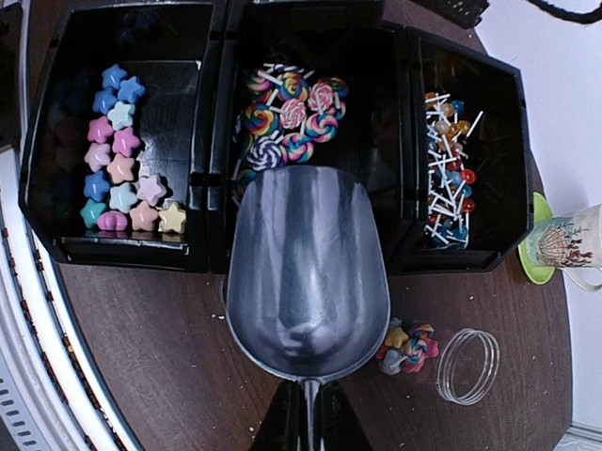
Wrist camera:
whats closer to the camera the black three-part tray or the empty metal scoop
The empty metal scoop

